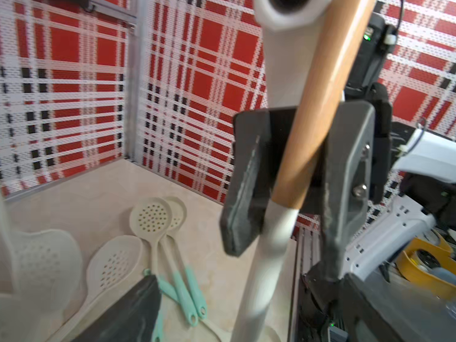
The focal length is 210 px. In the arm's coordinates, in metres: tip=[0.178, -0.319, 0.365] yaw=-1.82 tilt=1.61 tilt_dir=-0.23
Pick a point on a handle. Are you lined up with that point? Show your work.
Handle: at (303, 152)
Where the gripper would land if it went straight down: (233, 324)
Offset right in the picture ≈ 0.010 m
Offset up in the picture ≈ 0.024 m
Picture right, in the arm's axes = (cos(yaw), sin(yaw)) = (cos(-1.82), sin(-1.82)) = (-0.247, -0.969)
Picture up, in the arm's axes = (-sin(yaw), cos(yaw)) = (0.969, -0.247)
Move = offset right × picture right + offset up × picture up = 0.010 × (-0.247, -0.969) + 0.024 × (0.969, -0.247) = (0.021, -0.016) m
Goal = tip + move = (0.178, -0.319) + (0.021, -0.016) = (0.199, -0.335) m
Distance to move = √(0.021² + (-0.016)²) = 0.026 m
Lined up (within 0.02 m)? 0.026 ≥ 0.02, so no
